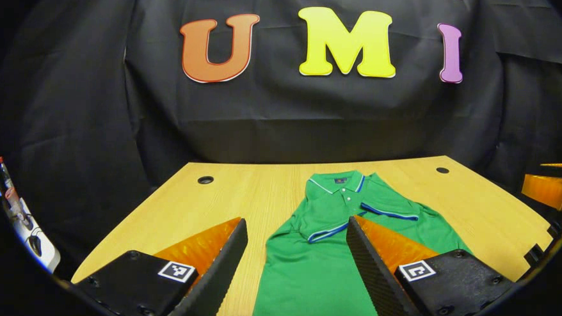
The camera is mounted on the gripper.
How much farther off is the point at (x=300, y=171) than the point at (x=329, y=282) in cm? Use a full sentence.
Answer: How much farther the point at (x=300, y=171) is than the point at (x=329, y=282) from the camera: 39.3 cm.
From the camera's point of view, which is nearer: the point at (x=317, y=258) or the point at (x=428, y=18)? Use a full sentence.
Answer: Of the point at (x=317, y=258) and the point at (x=428, y=18), nearest the camera position is the point at (x=317, y=258).
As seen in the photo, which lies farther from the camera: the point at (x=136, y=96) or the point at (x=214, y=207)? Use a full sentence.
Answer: When the point at (x=136, y=96) and the point at (x=214, y=207) are compared by camera distance, the farther is the point at (x=136, y=96).
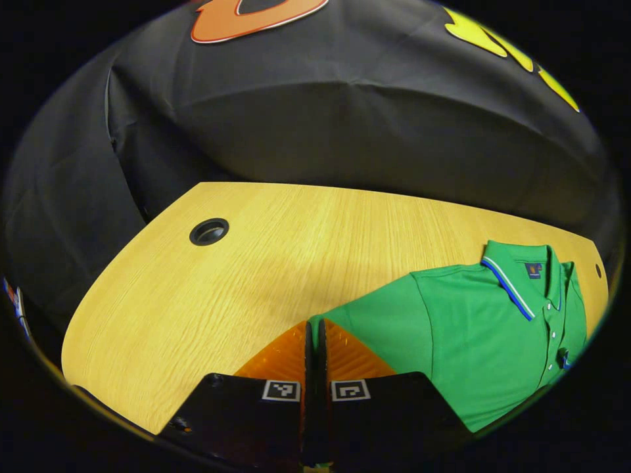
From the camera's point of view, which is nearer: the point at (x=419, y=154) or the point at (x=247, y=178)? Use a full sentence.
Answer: Of the point at (x=419, y=154) and the point at (x=247, y=178), nearest the camera position is the point at (x=419, y=154).
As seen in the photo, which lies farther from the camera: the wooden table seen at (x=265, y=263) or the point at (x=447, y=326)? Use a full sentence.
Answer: When the wooden table seen at (x=265, y=263) and the point at (x=447, y=326) are compared by camera distance, the farther is the wooden table seen at (x=265, y=263).
